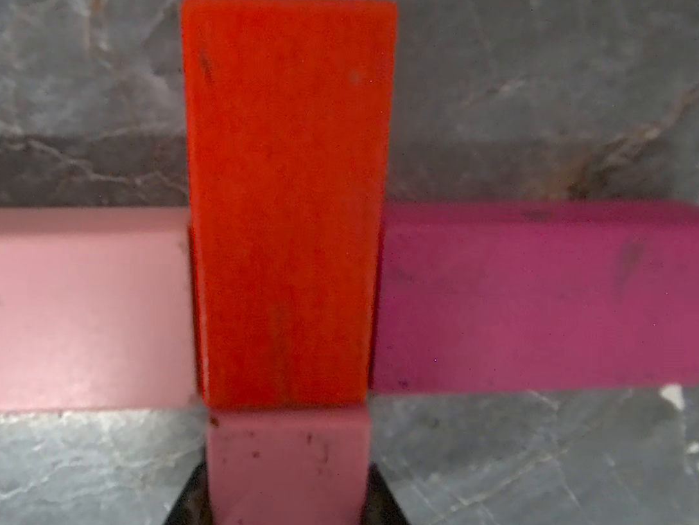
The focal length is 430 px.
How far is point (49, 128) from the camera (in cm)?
7.2
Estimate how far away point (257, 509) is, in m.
0.077
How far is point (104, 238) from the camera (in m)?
0.062
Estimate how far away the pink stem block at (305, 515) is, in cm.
7.8
